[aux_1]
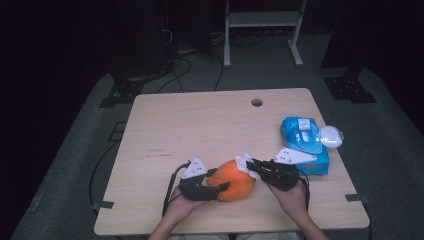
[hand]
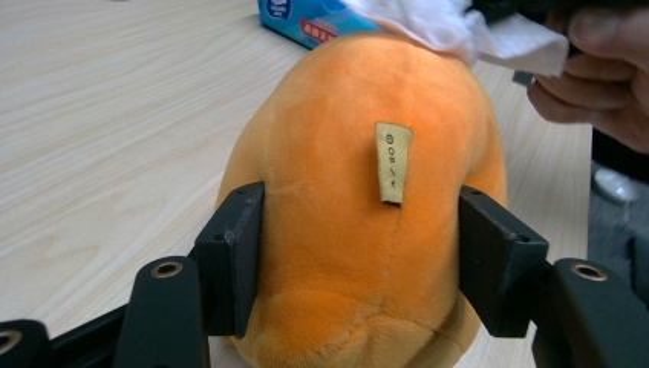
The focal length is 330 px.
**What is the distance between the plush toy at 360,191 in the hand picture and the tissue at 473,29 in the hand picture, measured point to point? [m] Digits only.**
0.086

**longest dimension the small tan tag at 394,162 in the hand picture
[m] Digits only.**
0.020

